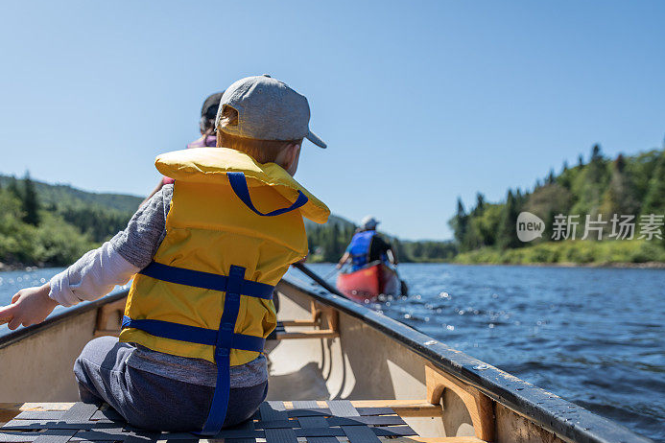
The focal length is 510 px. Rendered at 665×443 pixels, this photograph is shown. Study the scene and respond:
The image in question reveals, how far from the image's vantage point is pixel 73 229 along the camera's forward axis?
217ft

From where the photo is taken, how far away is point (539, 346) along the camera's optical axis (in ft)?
20.9

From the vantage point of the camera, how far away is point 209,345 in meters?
1.35

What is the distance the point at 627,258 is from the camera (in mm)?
46844

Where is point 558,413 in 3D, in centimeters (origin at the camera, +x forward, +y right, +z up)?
(122, 55, -47)

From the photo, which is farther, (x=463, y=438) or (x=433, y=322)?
(x=433, y=322)

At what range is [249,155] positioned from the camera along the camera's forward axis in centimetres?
145

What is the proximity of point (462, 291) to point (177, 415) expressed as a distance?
1592cm

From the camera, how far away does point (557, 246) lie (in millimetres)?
59966

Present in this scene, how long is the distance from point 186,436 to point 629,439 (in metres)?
1.07

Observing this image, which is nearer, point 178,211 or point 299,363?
point 178,211

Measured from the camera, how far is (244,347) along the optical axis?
1400 mm

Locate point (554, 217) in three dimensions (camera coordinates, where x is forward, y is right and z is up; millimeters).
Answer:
(73523, 32240, 625)

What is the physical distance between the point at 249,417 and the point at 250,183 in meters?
0.73

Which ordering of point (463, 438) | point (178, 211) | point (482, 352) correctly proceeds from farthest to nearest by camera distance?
point (482, 352) > point (463, 438) > point (178, 211)

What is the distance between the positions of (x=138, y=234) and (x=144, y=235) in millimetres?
15

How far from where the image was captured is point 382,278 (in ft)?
37.4

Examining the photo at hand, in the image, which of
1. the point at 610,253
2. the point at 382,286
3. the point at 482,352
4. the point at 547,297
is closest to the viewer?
the point at 482,352

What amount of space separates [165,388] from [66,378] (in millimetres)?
1939

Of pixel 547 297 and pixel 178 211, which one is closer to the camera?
pixel 178 211

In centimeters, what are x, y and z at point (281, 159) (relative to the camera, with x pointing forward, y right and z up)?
(149, -15, 18)

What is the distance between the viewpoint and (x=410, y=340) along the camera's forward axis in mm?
2241

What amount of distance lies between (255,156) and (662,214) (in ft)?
212
